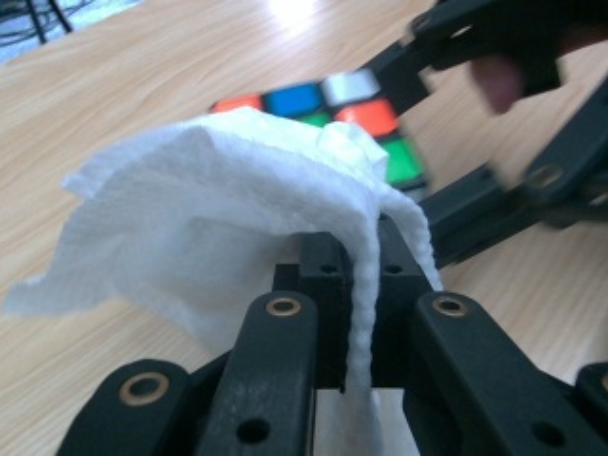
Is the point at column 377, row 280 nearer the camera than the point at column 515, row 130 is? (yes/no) yes
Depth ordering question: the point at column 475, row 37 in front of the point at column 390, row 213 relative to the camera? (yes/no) no
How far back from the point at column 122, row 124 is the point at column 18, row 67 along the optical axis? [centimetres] 4.7 cm
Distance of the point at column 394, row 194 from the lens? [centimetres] 9.2 cm
